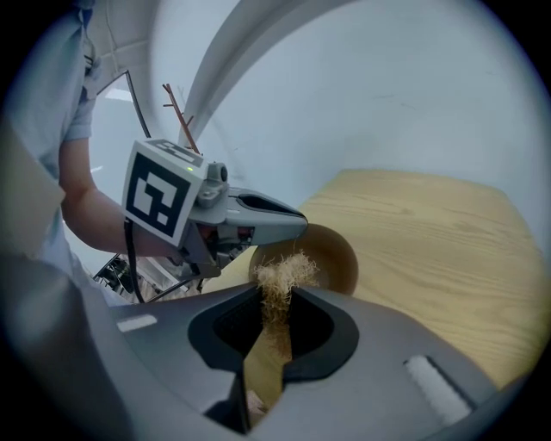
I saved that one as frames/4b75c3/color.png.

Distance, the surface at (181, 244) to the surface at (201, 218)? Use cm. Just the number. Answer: 3.0
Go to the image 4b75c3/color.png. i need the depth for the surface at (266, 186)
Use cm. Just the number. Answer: 88.4
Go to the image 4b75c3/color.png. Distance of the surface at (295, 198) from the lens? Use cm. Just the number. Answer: 75.2
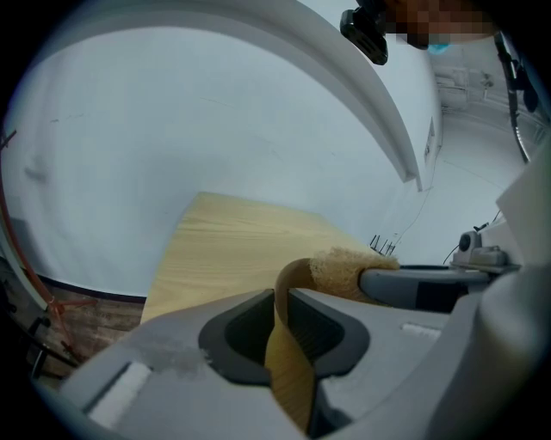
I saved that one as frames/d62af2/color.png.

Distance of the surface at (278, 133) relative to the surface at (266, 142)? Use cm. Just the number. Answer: 5.9
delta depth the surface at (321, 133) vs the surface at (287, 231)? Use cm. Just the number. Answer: 14.3
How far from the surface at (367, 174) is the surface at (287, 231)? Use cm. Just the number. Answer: 76.4
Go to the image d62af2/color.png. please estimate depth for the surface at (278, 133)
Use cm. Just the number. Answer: 42.1
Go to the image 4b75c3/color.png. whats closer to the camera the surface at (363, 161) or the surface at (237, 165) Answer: surface at (363, 161)
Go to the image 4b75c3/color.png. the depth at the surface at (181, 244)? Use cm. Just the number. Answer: 9.3
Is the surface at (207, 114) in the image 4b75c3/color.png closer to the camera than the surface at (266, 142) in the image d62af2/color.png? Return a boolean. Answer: False
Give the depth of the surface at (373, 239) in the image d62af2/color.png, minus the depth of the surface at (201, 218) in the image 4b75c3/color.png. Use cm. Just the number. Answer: 121.8
